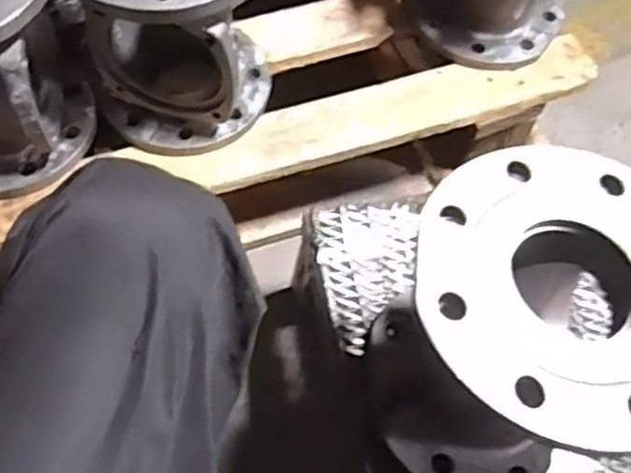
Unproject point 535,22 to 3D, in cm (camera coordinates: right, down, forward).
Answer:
(27.5, -27.0, 85.1)

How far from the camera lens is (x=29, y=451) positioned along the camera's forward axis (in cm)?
34.7

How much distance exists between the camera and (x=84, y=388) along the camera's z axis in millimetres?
355

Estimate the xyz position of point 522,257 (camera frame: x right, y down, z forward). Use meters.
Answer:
(0.151, 0.014, 0.510)

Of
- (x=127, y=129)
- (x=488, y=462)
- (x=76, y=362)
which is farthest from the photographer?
(x=127, y=129)

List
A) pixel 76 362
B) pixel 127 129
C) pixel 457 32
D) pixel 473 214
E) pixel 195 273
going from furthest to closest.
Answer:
pixel 457 32, pixel 127 129, pixel 473 214, pixel 195 273, pixel 76 362

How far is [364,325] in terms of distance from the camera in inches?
25.08

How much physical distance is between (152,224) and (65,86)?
44.8cm

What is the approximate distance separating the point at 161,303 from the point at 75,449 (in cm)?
8.4

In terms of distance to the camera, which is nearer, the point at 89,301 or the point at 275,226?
the point at 89,301

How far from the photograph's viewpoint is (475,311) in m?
0.410

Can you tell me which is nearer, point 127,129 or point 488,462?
point 488,462

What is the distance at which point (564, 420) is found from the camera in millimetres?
386

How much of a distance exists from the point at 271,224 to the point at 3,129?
1.137 feet

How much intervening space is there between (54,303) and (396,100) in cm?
54.3

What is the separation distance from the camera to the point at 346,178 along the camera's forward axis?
2.929 feet

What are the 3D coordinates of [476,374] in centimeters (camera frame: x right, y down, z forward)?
(8.9, 7.6, 39.3)

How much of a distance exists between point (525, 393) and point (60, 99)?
0.558 meters

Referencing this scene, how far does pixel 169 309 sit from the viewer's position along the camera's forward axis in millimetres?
380

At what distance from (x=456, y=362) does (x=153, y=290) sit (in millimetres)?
175

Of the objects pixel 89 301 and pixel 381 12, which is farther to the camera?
pixel 381 12

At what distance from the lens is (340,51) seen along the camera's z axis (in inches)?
32.93

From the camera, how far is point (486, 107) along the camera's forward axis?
80.2 cm
